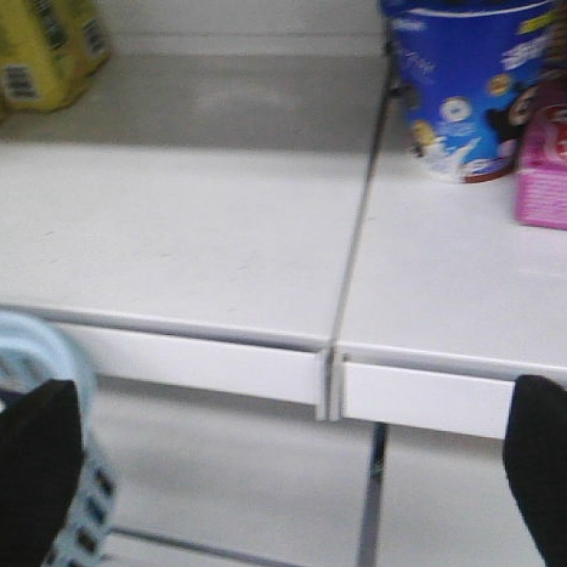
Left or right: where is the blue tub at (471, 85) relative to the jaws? That's right.
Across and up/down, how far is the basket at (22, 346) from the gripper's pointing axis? It's 13.5 centimeters to the left and 7.2 centimeters down.
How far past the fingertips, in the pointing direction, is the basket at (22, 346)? 16.9 centimeters more.
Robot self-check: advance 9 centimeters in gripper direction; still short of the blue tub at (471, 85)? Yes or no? yes
